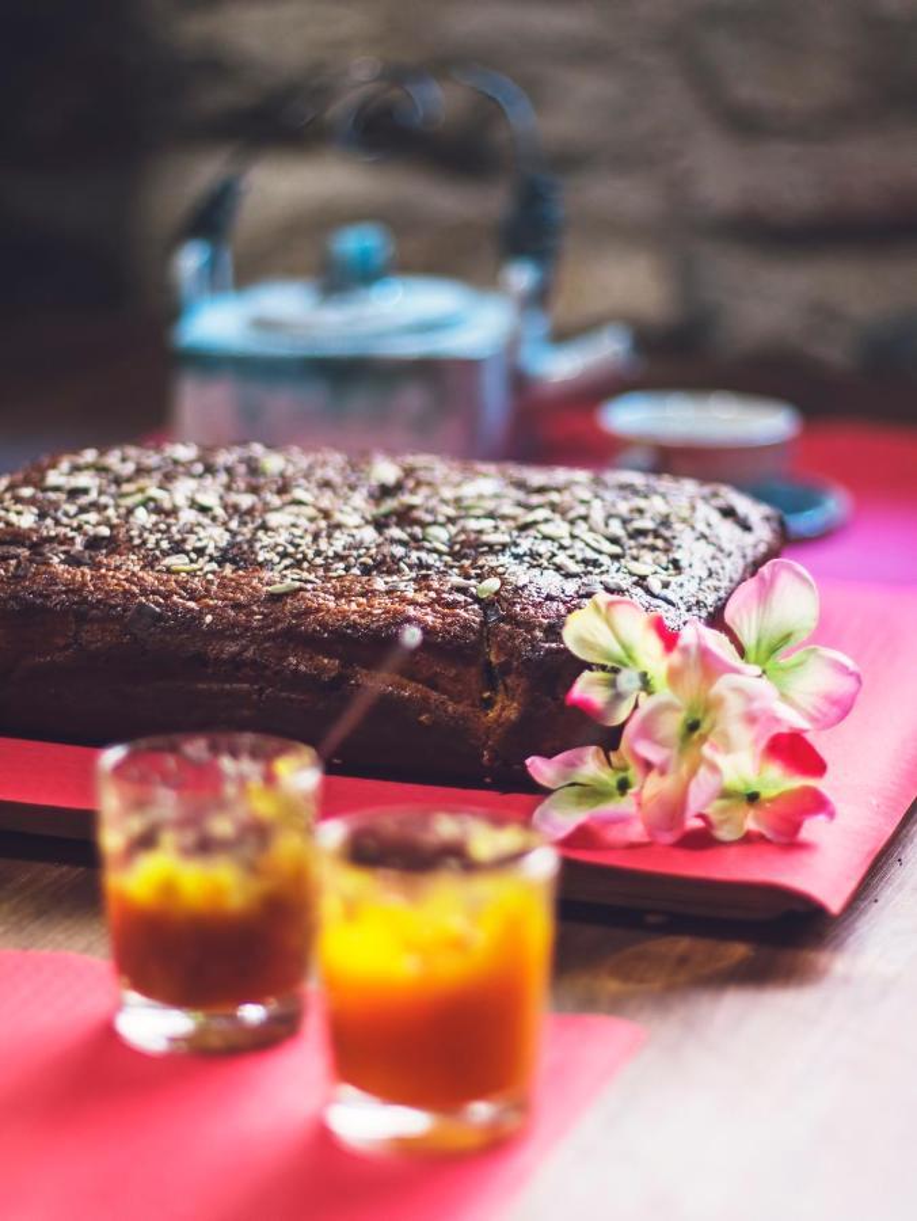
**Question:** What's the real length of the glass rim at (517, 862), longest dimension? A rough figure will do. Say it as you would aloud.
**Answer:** Six centimetres.

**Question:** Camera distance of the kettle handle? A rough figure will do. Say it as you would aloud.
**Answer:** One hundred twelve centimetres.

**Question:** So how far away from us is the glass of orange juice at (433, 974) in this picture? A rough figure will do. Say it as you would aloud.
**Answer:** Sixty-three centimetres.

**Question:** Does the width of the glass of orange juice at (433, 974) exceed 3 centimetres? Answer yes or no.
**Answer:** Yes.

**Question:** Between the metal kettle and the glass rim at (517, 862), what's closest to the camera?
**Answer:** The glass rim.

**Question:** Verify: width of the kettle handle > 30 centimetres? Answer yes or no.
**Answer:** No.

